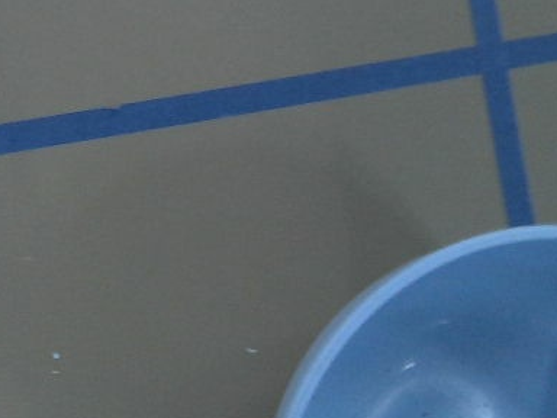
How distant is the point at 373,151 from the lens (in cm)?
23.3

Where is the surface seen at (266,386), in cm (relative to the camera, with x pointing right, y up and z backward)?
(-0.4, -5.8, -22.6)

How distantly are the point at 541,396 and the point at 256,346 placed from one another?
0.088m

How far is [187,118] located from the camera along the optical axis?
0.723 feet

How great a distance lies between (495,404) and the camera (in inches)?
8.52

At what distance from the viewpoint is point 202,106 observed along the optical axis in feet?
0.725

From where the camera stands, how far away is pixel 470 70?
0.239m

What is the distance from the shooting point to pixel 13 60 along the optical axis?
209 mm

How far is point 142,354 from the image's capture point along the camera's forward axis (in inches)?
8.59

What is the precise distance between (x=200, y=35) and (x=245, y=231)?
6.7 centimetres

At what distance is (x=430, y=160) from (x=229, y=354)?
9.5 cm

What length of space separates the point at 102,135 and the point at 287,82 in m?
0.065

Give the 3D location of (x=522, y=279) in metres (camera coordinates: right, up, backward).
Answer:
(0.068, -0.019, -0.197)

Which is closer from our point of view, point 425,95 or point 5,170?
point 5,170

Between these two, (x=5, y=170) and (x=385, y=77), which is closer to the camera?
(x=5, y=170)

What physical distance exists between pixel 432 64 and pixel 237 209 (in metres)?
0.085

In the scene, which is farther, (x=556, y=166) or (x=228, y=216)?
(x=556, y=166)

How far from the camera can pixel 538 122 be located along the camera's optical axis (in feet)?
0.804

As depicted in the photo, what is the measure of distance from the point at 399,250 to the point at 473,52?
7.4 centimetres

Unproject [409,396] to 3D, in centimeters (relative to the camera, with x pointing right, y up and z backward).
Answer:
(3.9, -5.7, -21.4)

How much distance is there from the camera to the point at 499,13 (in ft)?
0.794
